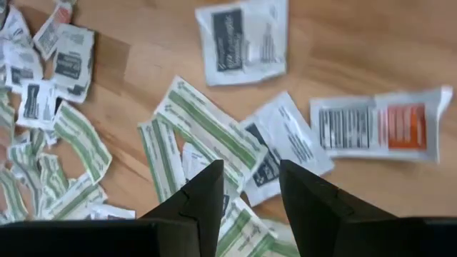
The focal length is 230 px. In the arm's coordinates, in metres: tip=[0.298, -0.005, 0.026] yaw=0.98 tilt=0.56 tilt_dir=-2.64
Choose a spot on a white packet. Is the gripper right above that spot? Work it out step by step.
White packet: pixel (383, 126)
Spot straight below the gripper: (277, 155)
Offset right in the picture ≈ 0.053 m
Offset up in the picture ≈ 0.020 m
Picture right, in the arm's axes = (cos(yaw), sin(yaw)) = (cos(0.98), sin(0.98)) = (0.557, 0.830)
Picture up, in the arm's axes = (-sin(yaw), cos(yaw)) = (-0.830, 0.557)
Move = offset right × picture right + offset up × picture up = 0.053 × (0.557, 0.830) + 0.020 × (-0.830, 0.557) = (0.013, 0.055) m
Goal = tip + move = (0.298, -0.005) + (0.013, 0.055) = (0.311, 0.050) m
Length of the move = √(0.013² + 0.055²) = 0.057 m
Lined up (within 0.02 m)? 0.057 ≥ 0.02, so no
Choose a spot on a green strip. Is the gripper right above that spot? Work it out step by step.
Green strip: pixel (238, 150)
Spot straight below the gripper: (277, 155)
Offset right in the picture ≈ -0.025 m
Offset up in the picture ≈ 0.001 m
Picture right, in the arm's axes = (cos(yaw), sin(yaw)) = (cos(0.98), sin(0.98)) = (0.557, 0.830)
Picture up, in the arm's axes = (-sin(yaw), cos(yaw)) = (-0.830, 0.557)
Move = offset right × picture right + offset up × picture up = -0.025 × (0.557, 0.830) + 0.001 × (-0.830, 0.557) = (-0.015, -0.020) m
Goal = tip + move = (0.298, -0.005) + (-0.015, -0.020) = (0.283, -0.025) m
Length of the move = √((-0.015)² + (-0.020)²) = 0.025 m
Lined up (within 0.02 m)? 0.025 ≥ 0.02, so no
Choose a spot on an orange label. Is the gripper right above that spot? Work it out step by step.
Orange label: pixel (407, 130)
Spot straight below the gripper: (277, 155)
Offset right in the picture ≈ 0.063 m
Offset up in the picture ≈ 0.018 m
Picture right, in the arm's axes = (cos(yaw), sin(yaw)) = (cos(0.98), sin(0.98)) = (0.557, 0.830)
Picture up, in the arm's axes = (-sin(yaw), cos(yaw)) = (-0.830, 0.557)
Move = offset right × picture right + offset up × picture up = 0.063 × (0.557, 0.830) + 0.018 × (-0.830, 0.557) = (0.020, 0.062) m
Goal = tip + move = (0.298, -0.005) + (0.020, 0.062) = (0.318, 0.057) m
Length of the move = √(0.020² + 0.062²) = 0.065 m
Lined up (within 0.02 m)? 0.065 ≥ 0.02, so no
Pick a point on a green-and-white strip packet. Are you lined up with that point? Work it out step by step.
Green-and-white strip packet: pixel (73, 128)
Spot straight below the gripper: (277, 155)
Offset right in the picture ≈ -0.196 m
Offset up in the picture ≈ 0.006 m
Picture right, in the arm's axes = (cos(yaw), sin(yaw)) = (cos(0.98), sin(0.98)) = (0.557, 0.830)
Picture up, in the arm's axes = (-sin(yaw), cos(yaw)) = (-0.830, 0.557)
Move = offset right × picture right + offset up × picture up = -0.196 × (0.557, 0.830) + 0.006 × (-0.830, 0.557) = (-0.114, -0.159) m
Goal = tip + move = (0.298, -0.005) + (-0.114, -0.159) = (0.184, -0.164) m
Length of the move = √((-0.114)² + (-0.159)²) = 0.196 m
Lined up (within 0.02 m)? 0.196 ≥ 0.02, so no
